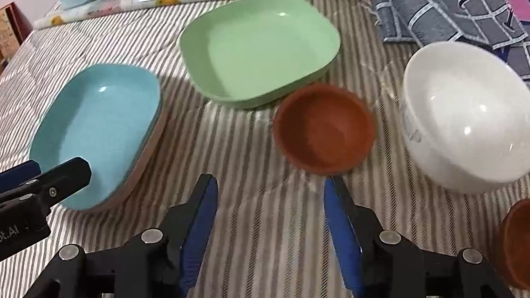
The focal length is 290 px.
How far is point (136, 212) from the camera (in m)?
0.197
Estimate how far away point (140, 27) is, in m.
0.354
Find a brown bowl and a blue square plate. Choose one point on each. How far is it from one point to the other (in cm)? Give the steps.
Brown bowl: pixel (323, 127), depth ≈ 21.9 cm
Blue square plate: pixel (99, 132), depth ≈ 24.1 cm
Gap in the image plane ≈ 20.6 cm
Depth gap = 24.1 - 21.9 = 2.2 cm
Straight-line distance = √(gap in the image plane² + depth gap²) = √(20.6² + 2.2²) = 20.7 cm
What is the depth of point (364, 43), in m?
0.288
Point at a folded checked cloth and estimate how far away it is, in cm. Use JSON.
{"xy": [465, 6], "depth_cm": 25.6}
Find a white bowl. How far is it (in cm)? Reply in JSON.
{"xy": [470, 113], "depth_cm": 19.7}
